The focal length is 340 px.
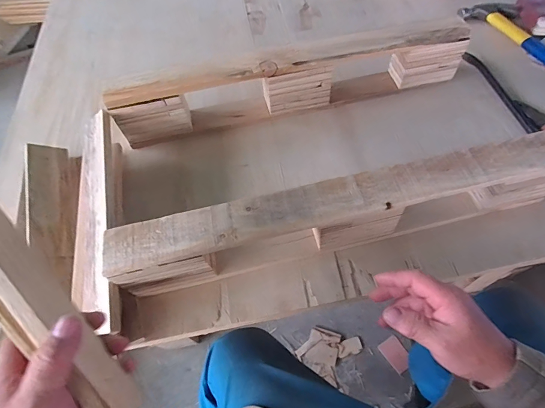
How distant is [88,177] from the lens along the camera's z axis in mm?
550

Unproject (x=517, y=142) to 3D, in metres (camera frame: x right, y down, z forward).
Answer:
(0.355, -0.090, 0.471)

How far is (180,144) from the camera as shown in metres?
0.650

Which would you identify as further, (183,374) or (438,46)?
(183,374)

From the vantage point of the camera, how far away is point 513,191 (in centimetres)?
49.6

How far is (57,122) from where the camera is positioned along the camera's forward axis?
709mm

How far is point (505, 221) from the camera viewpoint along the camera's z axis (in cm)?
52.4

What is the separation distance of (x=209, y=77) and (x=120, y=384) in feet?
1.475

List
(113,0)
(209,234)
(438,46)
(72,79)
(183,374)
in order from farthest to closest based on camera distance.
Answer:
(183,374), (113,0), (72,79), (438,46), (209,234)

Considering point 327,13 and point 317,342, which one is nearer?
point 327,13

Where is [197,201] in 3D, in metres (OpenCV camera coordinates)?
(-0.127, -0.006, 0.587)

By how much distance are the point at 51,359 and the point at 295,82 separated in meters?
0.518

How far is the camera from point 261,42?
802mm

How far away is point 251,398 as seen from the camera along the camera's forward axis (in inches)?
21.12

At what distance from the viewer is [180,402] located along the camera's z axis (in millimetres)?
982

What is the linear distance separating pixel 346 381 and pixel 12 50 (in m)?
2.377

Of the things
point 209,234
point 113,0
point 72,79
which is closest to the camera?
point 209,234

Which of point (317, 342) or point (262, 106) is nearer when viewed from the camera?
point (262, 106)

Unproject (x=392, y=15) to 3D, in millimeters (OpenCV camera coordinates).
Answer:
(298, -466, 807)

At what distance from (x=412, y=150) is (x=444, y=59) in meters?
0.186

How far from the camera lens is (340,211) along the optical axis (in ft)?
1.426

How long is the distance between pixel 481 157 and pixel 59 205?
2.134 feet

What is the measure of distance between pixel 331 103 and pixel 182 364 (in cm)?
90.0
